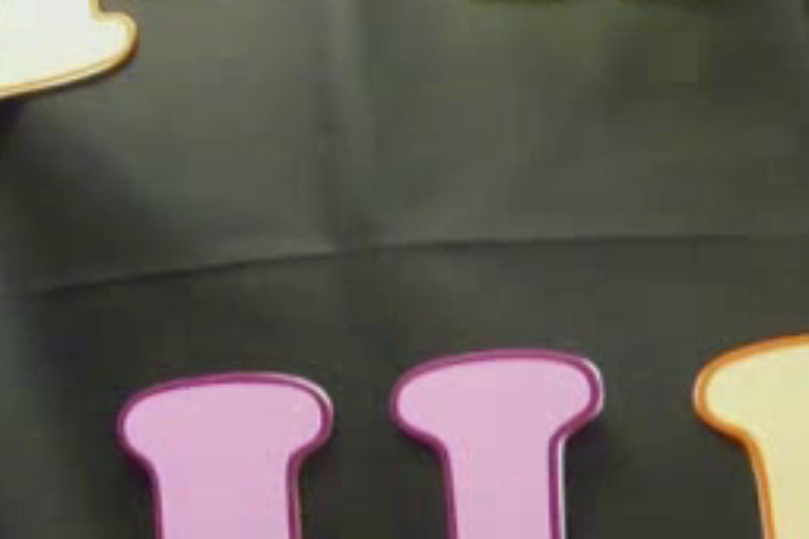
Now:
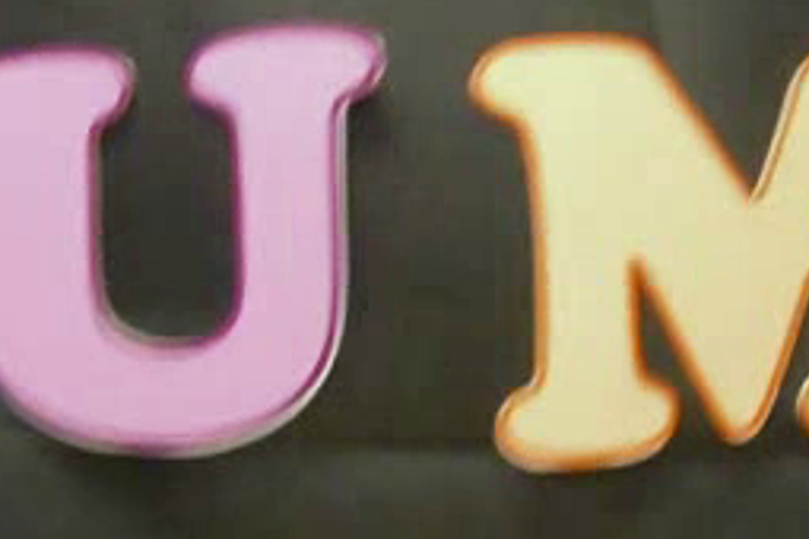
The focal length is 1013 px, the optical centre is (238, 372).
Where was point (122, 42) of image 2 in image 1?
[320, 366]
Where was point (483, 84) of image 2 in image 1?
[707, 399]
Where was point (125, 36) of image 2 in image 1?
[323, 358]
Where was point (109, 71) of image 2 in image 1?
[308, 398]
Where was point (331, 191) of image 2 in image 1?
[551, 532]
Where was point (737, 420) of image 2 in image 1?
out of view
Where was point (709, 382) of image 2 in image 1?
out of view
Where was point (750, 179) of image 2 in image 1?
out of view
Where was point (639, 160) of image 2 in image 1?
out of view
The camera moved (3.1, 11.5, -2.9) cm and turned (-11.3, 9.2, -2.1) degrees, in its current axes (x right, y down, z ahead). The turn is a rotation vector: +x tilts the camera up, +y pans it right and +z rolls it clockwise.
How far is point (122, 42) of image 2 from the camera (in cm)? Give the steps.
Match in image 1: (320, 366)
Lens distortion: too large to triangulate
Depth by eye ≈ 65.1 cm
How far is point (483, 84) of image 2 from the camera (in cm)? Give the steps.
Match in image 1: (707, 399)
Lens distortion: too large to triangulate
Depth by eye ≈ 61.3 cm
